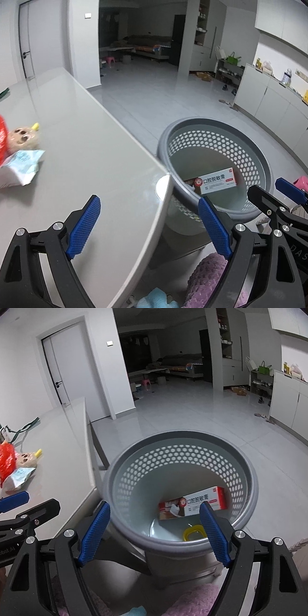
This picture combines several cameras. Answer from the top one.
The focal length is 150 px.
> depth of the grey table near (90, 142)
(in mm) A rough figure will do.
227
> Tell me which of pixel (241, 56) and pixel (99, 149) sits nearer to the lens.
pixel (99, 149)
> How far is pixel (189, 164) from where the picture was taken, in mm? A rough figure will do.
411
> Checking: how far is pixel (143, 51) from my camera right now, in mm? A rough figure will do.
3948
> How much distance separates the camera from pixel (150, 134), in mm? A rough figure will do.
1420
> Which lies at a shorter distance from the camera: pixel (108, 275) or pixel (254, 84)?
pixel (108, 275)
> Please compute the straight-line distance between pixel (254, 84) and the grey table near (90, 142). (in mm) A rough figure will do.
2393
